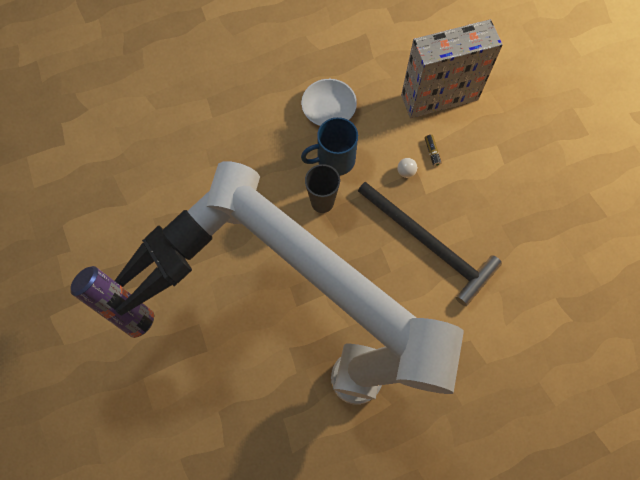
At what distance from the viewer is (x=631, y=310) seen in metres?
1.200

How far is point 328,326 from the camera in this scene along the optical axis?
3.911 ft

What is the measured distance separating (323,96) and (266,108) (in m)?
0.124

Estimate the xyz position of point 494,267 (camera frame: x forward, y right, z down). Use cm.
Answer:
(120.2, 33.2, 5.2)

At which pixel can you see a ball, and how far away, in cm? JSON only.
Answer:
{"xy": [407, 167], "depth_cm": 125.6}

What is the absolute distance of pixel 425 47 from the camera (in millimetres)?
1163

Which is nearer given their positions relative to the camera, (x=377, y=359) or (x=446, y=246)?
(x=377, y=359)

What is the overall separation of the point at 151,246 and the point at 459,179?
0.635 m

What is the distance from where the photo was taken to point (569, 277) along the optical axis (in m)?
1.221

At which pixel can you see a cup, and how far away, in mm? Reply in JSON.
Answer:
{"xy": [322, 185], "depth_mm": 1250}

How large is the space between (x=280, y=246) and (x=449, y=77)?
1.796ft

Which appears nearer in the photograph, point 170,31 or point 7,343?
point 7,343

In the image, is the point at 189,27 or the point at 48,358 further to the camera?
the point at 189,27

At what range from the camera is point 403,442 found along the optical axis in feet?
3.689

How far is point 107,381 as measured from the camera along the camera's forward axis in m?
1.161

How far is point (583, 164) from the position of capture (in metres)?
1.298

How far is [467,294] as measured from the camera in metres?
1.184

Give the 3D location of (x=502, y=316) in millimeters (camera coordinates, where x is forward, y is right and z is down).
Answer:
(1197, 345, 145)

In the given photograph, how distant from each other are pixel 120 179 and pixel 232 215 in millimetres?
426
